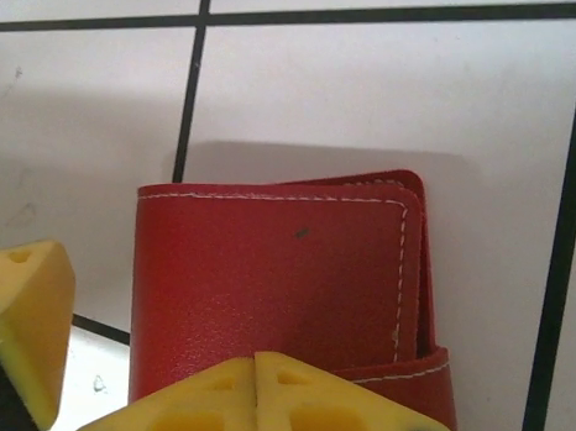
Query: I'm checking: the card holder at (270, 278) further than 8 inches from the camera? (Y/N)
Result: N
Query: I'm checking: the surface at (118, 266) further than 10 inches from the camera? (Y/N)
Result: N
Query: I'm checking: the surface at (385, 393) further than 2 inches from the camera? (Y/N)
Result: Y
Query: I'm checking: the surface at (453, 204) further than 1.9 inches from the camera? (Y/N)
Result: Y
